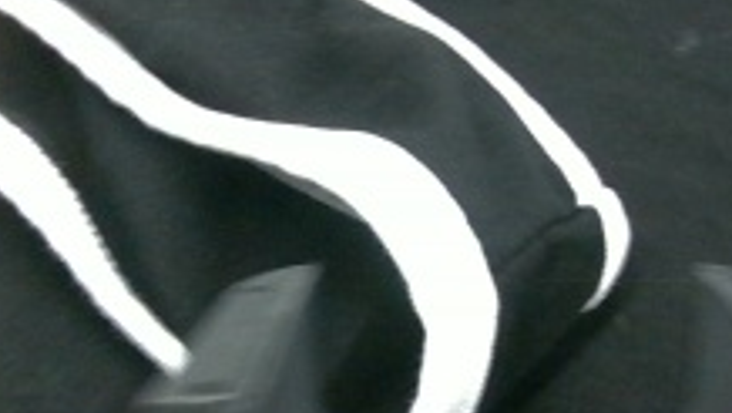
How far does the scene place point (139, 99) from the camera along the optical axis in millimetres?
156

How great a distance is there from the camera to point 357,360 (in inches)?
4.66

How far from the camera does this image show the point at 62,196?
144 mm

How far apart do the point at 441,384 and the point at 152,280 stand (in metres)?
0.061

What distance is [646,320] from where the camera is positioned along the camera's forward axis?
131 millimetres

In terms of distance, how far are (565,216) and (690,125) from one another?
55 mm

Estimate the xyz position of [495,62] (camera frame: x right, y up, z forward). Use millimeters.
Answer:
(33, 36, 182)

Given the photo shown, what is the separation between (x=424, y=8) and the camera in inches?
7.60

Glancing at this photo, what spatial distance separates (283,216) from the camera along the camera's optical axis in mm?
140

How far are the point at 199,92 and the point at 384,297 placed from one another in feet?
0.219

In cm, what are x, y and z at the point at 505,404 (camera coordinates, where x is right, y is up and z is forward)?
(2.4, -3.3, 11.9)

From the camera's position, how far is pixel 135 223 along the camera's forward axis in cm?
14.5

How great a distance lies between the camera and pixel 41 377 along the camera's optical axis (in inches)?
4.60

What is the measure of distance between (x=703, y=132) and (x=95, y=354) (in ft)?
0.449

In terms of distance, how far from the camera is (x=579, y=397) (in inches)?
4.71

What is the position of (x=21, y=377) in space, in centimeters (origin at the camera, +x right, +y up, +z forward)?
(-5.2, -2.7, 11.6)

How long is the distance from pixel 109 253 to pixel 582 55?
0.400 ft
